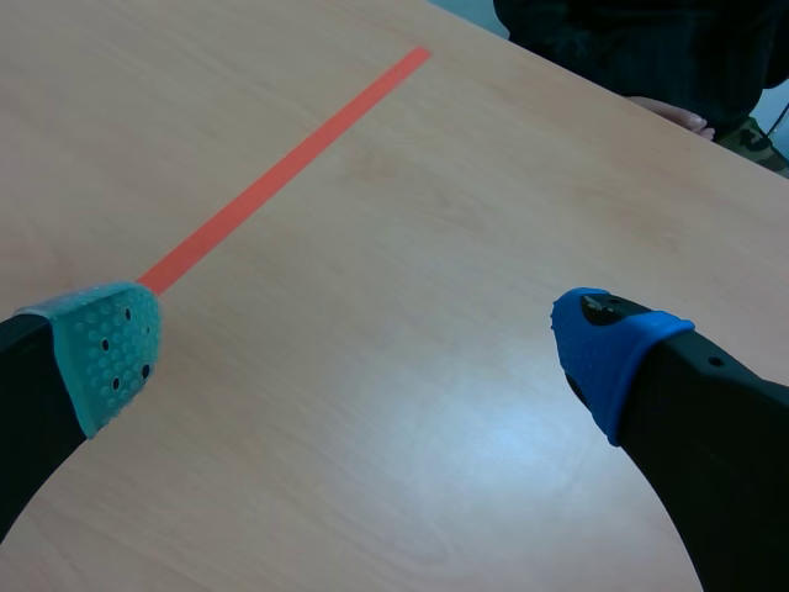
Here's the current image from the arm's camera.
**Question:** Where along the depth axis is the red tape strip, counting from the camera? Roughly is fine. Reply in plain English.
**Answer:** The red tape strip sits about 34 cm away.

